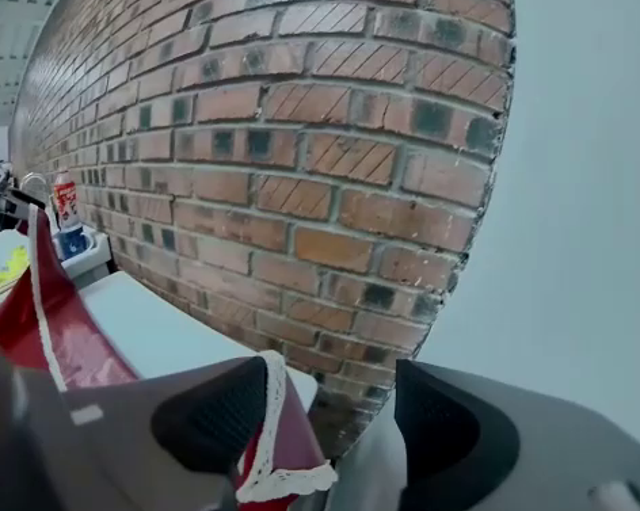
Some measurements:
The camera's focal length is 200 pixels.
What's the 3D distance the surface at (189, 160) to the surface at (269, 161)?
a) 0.031m
b) 0.091m
c) 0.156m
d) 0.053m
c) 0.156m
Estimate how far from the lens the surface at (490, 144) is.
a) 0.378m
b) 0.181m
b) 0.181m
Estimate how far the surface at (282, 94) lies from the surface at (490, 144) in the physical scene.
a) 0.510m
b) 0.136m
c) 0.070m
d) 0.263m
d) 0.263m
Is the surface at (317, 96) further back in the scene than the surface at (269, 161)?
a) No
b) Yes
a) No
At what distance from the camera does the surface at (189, 160) appear?
a) 0.638m
b) 0.436m
c) 0.298m
d) 0.204m
c) 0.298m
From the camera's point of view, is the surface at (263, 113) more than 0.18m away?
a) No
b) Yes
b) Yes
